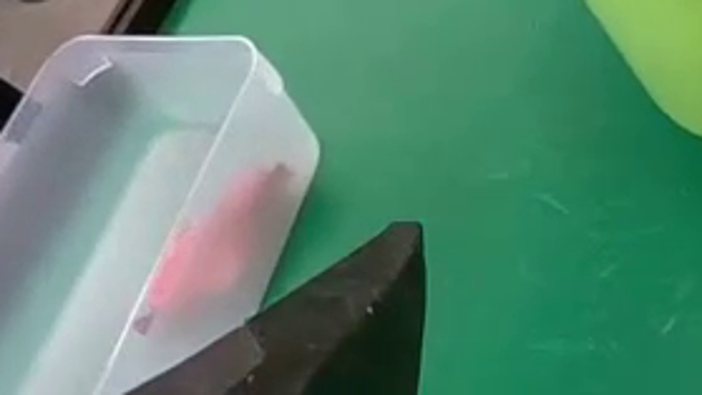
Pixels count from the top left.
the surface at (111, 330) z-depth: 40.2 centimetres
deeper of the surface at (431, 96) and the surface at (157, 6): The surface at (157, 6)
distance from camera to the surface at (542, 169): 32.7 centimetres
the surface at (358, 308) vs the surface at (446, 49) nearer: The surface at (358, 308)
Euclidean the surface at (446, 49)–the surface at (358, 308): 31.5 centimetres
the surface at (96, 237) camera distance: 43.3 centimetres
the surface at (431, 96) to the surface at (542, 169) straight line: 7.2 centimetres
